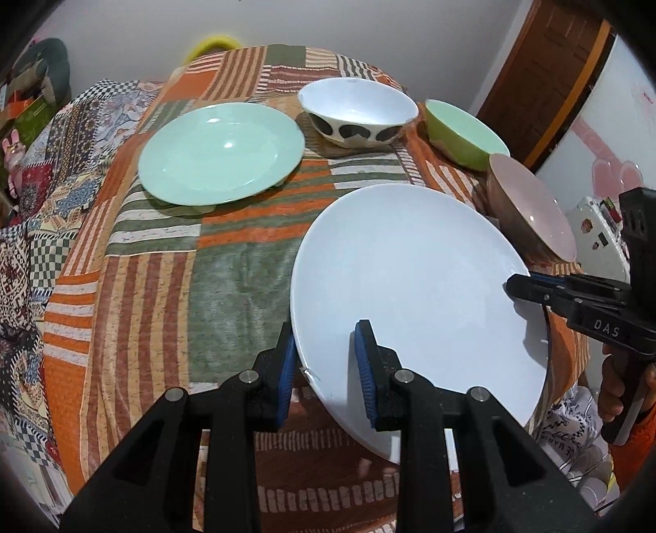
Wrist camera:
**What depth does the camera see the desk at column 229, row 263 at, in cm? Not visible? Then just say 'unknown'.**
17.6 centimetres.

